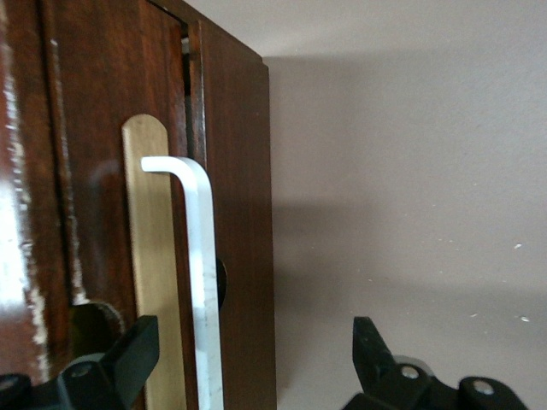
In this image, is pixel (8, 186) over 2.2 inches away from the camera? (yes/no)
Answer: Yes
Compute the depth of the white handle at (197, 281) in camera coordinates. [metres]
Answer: 0.15 metres
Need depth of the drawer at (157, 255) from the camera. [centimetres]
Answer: 17 centimetres
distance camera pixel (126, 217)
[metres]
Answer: 0.15 metres
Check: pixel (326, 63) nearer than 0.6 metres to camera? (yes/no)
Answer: Yes
